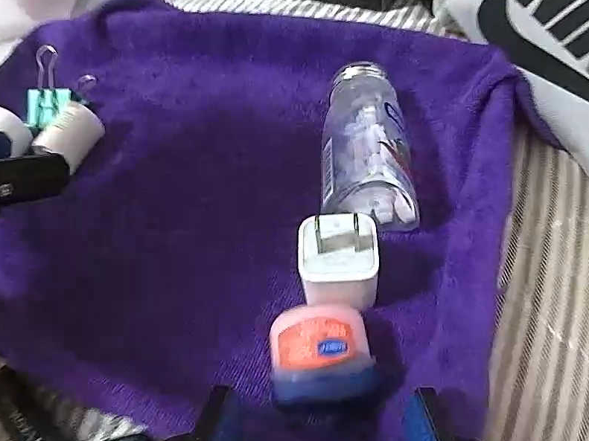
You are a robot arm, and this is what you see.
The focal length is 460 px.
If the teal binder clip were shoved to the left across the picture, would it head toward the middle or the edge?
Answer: the edge
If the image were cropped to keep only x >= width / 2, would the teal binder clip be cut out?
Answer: yes
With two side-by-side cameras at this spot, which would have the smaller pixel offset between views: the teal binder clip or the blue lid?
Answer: the teal binder clip
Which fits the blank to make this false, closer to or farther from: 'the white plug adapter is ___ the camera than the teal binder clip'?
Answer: farther from
